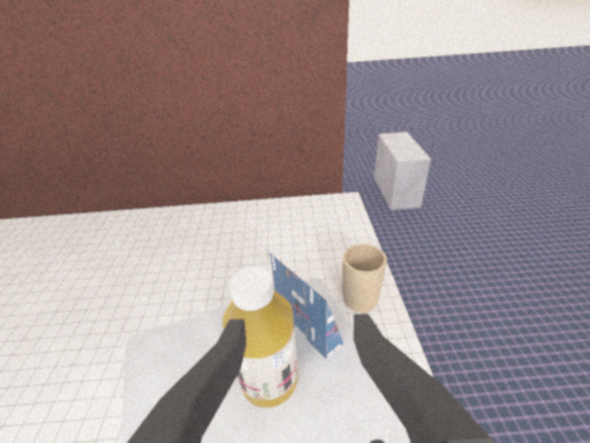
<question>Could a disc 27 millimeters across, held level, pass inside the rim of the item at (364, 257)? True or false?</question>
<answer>true</answer>
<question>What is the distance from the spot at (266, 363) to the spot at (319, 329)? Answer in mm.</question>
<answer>approximately 73 millimeters</answer>
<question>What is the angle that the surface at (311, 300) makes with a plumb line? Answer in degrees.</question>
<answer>approximately 0 deg</answer>
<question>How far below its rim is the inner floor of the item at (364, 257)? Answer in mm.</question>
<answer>approximately 61 millimeters</answer>
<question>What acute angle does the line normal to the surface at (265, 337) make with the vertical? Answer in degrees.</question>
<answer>approximately 60 deg</answer>
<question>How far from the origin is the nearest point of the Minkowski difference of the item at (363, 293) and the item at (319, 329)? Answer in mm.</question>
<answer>approximately 37 millimeters</answer>
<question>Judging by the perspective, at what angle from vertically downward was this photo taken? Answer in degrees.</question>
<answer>approximately 53 deg</answer>
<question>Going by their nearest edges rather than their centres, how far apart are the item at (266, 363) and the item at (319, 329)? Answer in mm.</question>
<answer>approximately 25 millimeters</answer>
